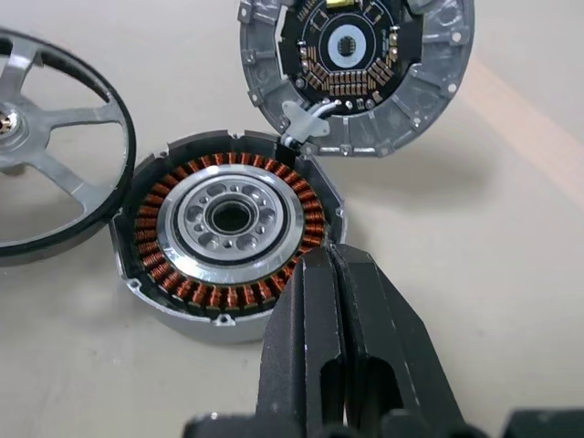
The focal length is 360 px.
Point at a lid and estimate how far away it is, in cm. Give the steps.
Location: (349, 78)
Opposite edges: (246, 78), (461, 78)
Apparent size = 461 − 246 = 215 px
Real size ≈ 8.6 cm
Depth = focal length × real size ÷ apparent size = 360 × 8.6 ÷ 215 = 14.4 cm
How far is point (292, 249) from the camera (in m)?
0.135
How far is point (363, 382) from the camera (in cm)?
6.3
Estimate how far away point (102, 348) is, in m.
0.131
